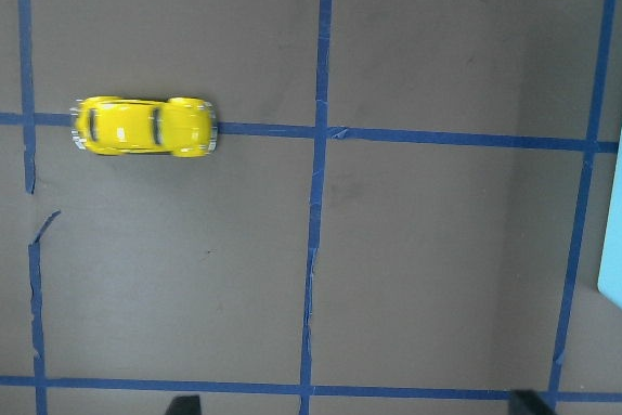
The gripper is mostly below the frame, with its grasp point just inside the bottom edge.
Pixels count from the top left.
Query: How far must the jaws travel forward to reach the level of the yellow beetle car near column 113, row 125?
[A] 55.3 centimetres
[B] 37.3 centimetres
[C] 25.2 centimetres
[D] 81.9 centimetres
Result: [C] 25.2 centimetres
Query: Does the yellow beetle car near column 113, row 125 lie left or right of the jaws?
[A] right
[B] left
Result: [B] left
